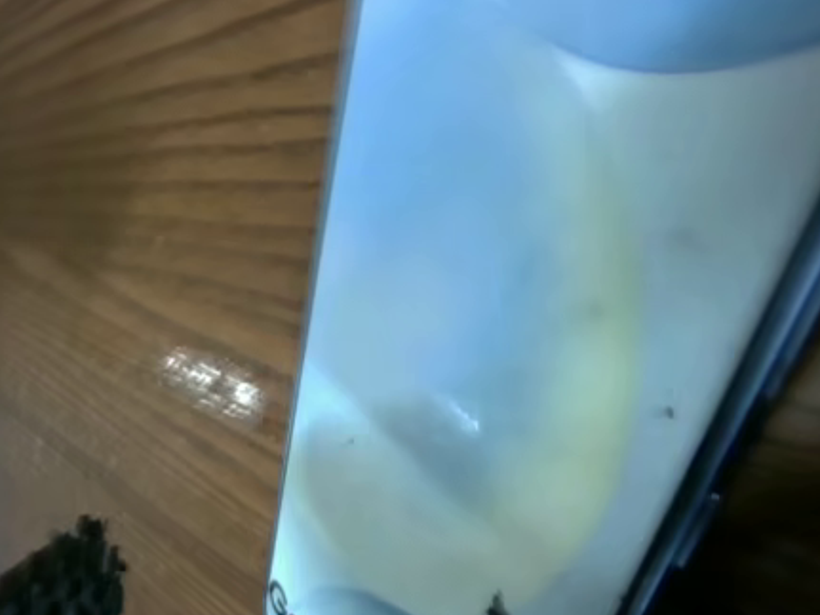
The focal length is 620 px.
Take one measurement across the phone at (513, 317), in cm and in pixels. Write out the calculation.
Actual span ≈ 7.5 cm
Opposite edges: (312, 287), (794, 359)
Span in pixels = √((794 - 312)² + (359 - 287)²) = 487 px
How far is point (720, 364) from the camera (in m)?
0.073
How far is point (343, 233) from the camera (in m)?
0.108
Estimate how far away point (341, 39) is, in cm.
10.9
